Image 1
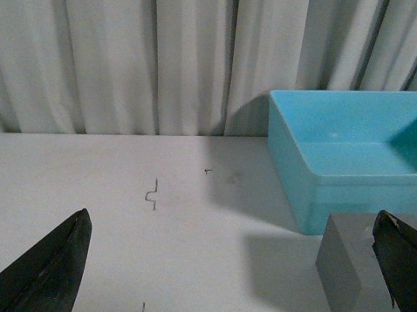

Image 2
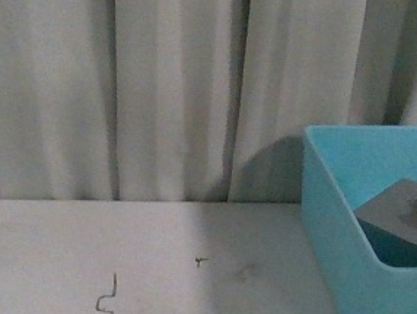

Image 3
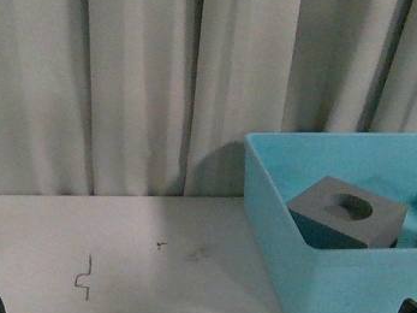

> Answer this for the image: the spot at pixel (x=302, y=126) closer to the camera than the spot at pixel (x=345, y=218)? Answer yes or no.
no
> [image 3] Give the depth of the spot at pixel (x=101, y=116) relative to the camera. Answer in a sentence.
In camera coordinates, the spot at pixel (x=101, y=116) has a depth of 22.1 inches.
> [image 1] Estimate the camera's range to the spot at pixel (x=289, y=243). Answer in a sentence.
The spot at pixel (x=289, y=243) appears at a camera distance of 17.3 inches.
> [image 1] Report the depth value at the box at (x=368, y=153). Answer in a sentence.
The camera sees the box at (x=368, y=153) at a depth of 24.3 inches.
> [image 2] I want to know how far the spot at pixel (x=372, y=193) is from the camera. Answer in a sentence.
Along the camera's viewing axis, the spot at pixel (x=372, y=193) is 24.5 inches out.
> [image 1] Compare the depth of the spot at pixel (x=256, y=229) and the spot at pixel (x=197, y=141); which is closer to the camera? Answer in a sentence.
When the spot at pixel (x=256, y=229) and the spot at pixel (x=197, y=141) are compared by distance to the camera, the closer is the spot at pixel (x=256, y=229).
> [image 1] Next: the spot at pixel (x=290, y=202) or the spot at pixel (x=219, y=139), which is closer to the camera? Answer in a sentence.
For the spot at pixel (x=290, y=202) versus the spot at pixel (x=219, y=139), closer to the camera is the spot at pixel (x=290, y=202).
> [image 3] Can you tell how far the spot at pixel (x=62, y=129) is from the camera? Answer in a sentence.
The spot at pixel (x=62, y=129) lies at roughly 22.4 inches from the camera.
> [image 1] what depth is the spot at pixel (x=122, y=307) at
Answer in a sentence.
The camera sees the spot at pixel (x=122, y=307) at a depth of 14.2 inches.
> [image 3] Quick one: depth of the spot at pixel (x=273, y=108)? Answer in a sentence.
Seen from the camera, the spot at pixel (x=273, y=108) lies at a depth of 23.5 inches.
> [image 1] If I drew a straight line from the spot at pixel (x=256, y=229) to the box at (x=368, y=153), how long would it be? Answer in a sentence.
The distance of the spot at pixel (x=256, y=229) from the box at (x=368, y=153) is about 11.3 inches.
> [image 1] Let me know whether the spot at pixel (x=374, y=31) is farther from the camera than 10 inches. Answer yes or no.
yes
